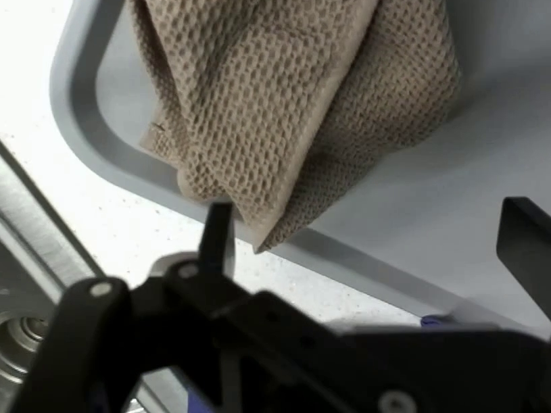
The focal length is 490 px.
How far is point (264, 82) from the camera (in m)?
0.221
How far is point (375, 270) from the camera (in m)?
0.331
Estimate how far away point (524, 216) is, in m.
0.142
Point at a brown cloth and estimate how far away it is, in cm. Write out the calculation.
Position in the image: (282, 75)
Endpoints: (156, 93), (455, 56)
Span in the image = √((455 − 156)² + (93 − 56)²) = 301 px
Actual span ≈ 13.7 cm
Distance from the camera = focal length × actual span / span in the image = 490 × 13.7 / 301 = 22.3 cm
